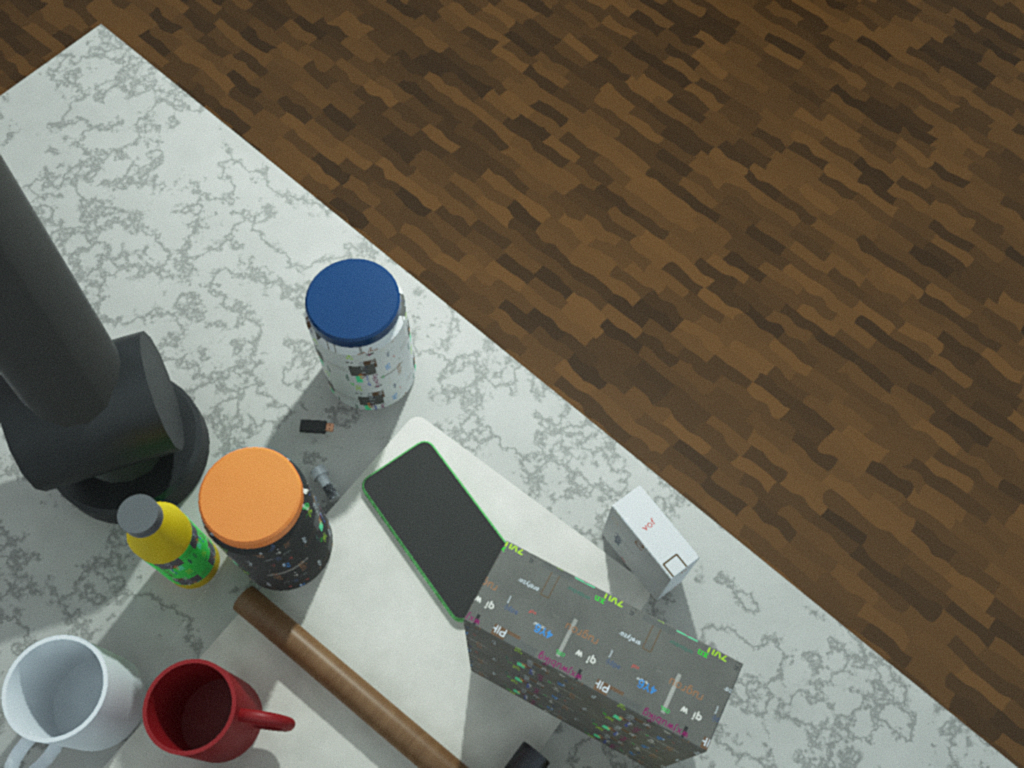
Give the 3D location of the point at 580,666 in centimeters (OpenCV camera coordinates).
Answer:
(4.3, 17.7, 62.8)

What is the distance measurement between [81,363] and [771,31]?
1.860 metres

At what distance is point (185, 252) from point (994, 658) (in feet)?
4.662

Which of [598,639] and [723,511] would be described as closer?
[598,639]

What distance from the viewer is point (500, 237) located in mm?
1967

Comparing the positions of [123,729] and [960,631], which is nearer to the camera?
[123,729]

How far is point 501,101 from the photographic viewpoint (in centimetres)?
210.1

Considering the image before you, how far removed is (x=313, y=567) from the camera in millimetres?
844

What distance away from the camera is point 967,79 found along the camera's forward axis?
2.145 metres

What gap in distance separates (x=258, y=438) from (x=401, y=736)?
0.302 metres

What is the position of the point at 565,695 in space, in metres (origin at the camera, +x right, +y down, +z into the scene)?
(0.037, 0.216, 0.697)

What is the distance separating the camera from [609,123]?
82.00 inches

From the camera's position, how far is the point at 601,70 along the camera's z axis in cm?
213.9

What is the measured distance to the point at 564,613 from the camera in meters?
0.641

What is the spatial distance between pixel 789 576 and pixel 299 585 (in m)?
1.078

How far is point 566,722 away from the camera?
2.696 ft

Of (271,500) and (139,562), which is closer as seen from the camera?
(271,500)
